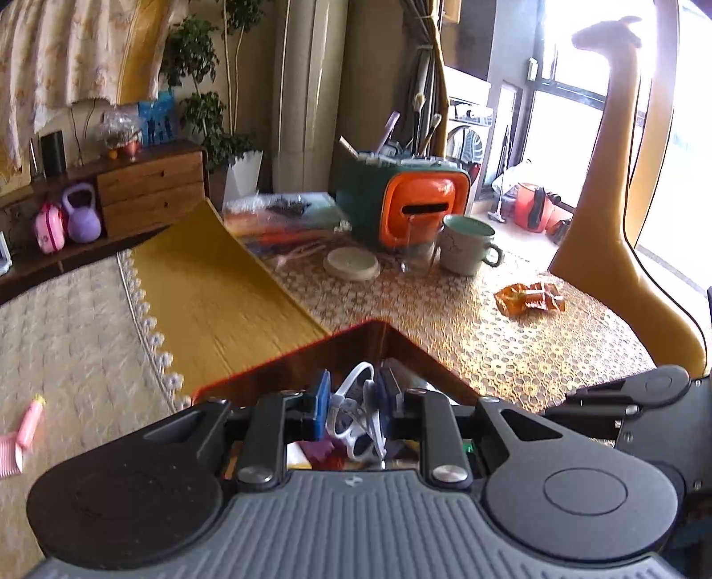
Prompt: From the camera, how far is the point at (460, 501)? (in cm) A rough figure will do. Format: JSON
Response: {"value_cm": 5}

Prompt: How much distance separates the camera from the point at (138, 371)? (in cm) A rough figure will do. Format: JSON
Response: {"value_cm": 28}

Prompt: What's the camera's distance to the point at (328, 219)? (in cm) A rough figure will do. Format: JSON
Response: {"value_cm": 53}

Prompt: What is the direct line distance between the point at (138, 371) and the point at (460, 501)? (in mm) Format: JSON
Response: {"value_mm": 337}

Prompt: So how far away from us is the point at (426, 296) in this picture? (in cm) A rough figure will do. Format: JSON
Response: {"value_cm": 45}

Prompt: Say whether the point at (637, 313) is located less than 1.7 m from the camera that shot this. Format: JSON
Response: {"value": true}

